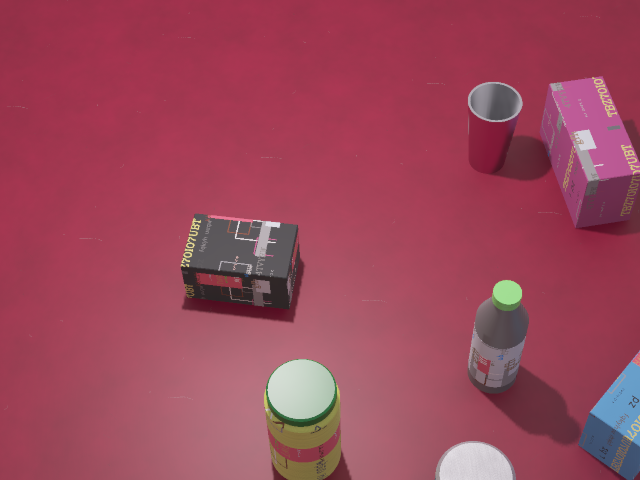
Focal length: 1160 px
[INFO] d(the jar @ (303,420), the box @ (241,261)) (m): 0.27
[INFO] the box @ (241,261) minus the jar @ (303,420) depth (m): 0.21
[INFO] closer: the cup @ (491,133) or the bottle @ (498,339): bottle
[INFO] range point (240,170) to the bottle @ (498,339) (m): 0.46
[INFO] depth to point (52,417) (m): 1.32
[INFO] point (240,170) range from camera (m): 1.53
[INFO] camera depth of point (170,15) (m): 1.70
